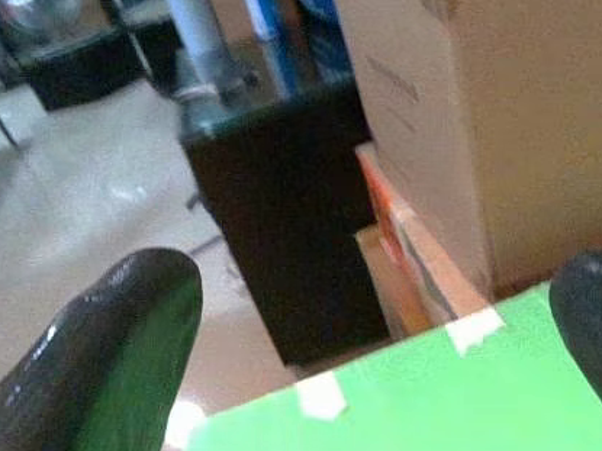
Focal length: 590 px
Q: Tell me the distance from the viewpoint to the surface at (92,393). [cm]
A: Maybe 6.6 cm.
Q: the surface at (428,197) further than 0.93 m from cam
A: no
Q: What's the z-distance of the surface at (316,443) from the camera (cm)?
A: 44.1 cm from the camera.
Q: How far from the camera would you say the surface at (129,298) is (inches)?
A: About 3.1 in from the camera.
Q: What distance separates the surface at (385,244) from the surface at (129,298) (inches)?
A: Estimated: 33.5 in.
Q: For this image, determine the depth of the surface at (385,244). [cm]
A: Roughly 91.6 cm from the viewpoint.
